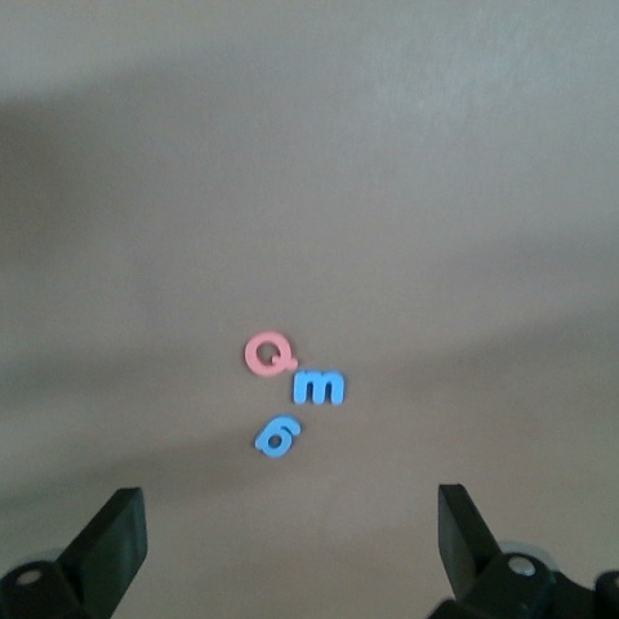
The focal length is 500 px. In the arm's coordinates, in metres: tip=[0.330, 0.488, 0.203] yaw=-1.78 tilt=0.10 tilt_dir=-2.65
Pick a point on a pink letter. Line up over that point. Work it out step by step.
Pink letter: pixel (284, 361)
Spot straight below the gripper: (288, 342)
Error right in the picture: about -0.004 m
Error up in the picture: about -0.015 m
Picture right, in the arm's axes = (cos(yaw), sin(yaw)) = (cos(-1.78), sin(-1.78)) = (-0.208, -0.978)
Picture up, in the arm's axes = (-sin(yaw), cos(yaw)) = (0.978, -0.208)
Move = error right * picture right + error up * picture up = -0.004 * (-0.208, -0.978) + (-0.015) * (0.978, -0.208) = (-0.014, 0.007) m
Goal = tip + move = (0.330, 0.488) + (-0.014, 0.007) = (0.316, 0.495) m
Length of the move = sqrt((-0.014)^2 + 0.007^2) = 0.016 m
Lined up before moving (within 0.02 m)? 0.016 < 0.02, so yes
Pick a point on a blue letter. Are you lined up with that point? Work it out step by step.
Blue letter: pixel (315, 379)
Spot straight below the gripper: (288, 342)
Error right in the picture: about 0.019 m
Error up in the picture: about -0.030 m
Picture right, in the arm's axes = (cos(yaw), sin(yaw)) = (cos(-1.78), sin(-1.78)) = (-0.208, -0.978)
Picture up, in the arm's axes = (-sin(yaw), cos(yaw)) = (0.978, -0.208)
Move = error right * picture right + error up * picture up = 0.019 * (-0.208, -0.978) + (-0.030) * (0.978, -0.208) = (-0.033, -0.012) m
Goal = tip + move = (0.330, 0.488) + (-0.033, -0.012) = (0.297, 0.476) m
Length of the move = sqrt((-0.033)^2 + (-0.012)^2) = 0.035 m
Lined up (within 0.02 m)? 0.035 >= 0.02, so no
